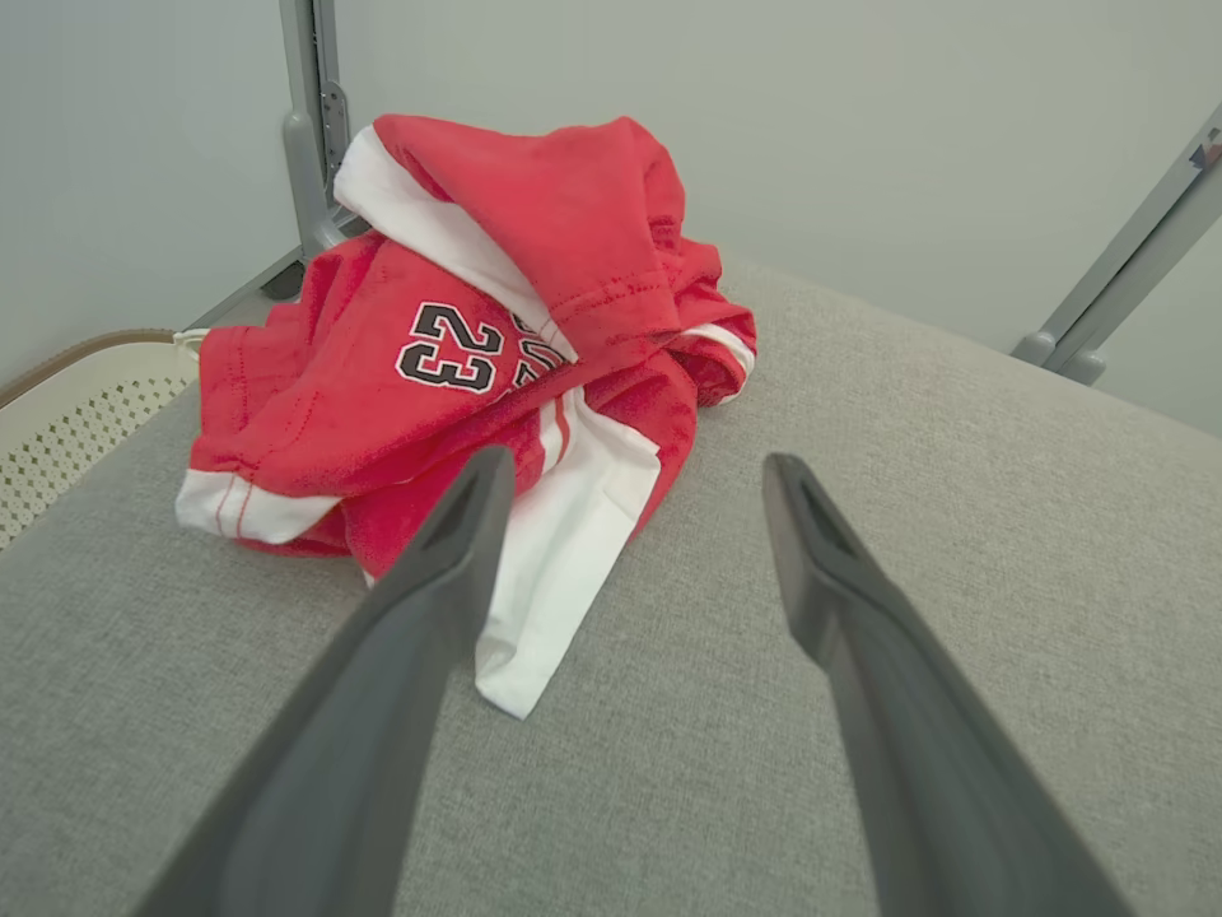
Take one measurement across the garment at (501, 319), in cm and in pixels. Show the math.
True size ~ 18.5 cm
Edges: (347, 556), (632, 120)
Size in pixels = sqrt((632 - 347)**2 + (556 - 120)**2) = 521 px
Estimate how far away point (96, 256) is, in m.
0.531
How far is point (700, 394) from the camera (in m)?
0.304
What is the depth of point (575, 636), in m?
0.225
